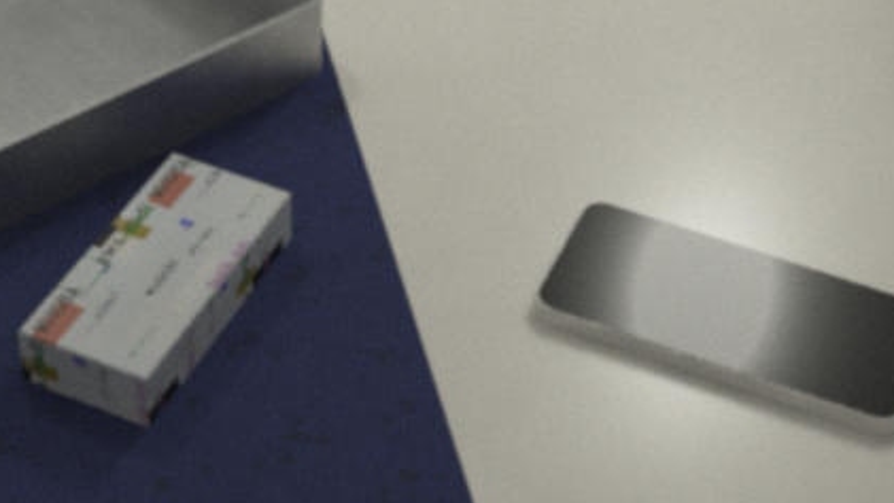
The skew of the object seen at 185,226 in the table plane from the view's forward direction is 21°.
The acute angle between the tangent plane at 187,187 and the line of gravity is 90°.
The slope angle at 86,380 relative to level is 90°.
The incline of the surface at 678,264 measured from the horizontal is 0°.
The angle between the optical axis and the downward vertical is 47°.
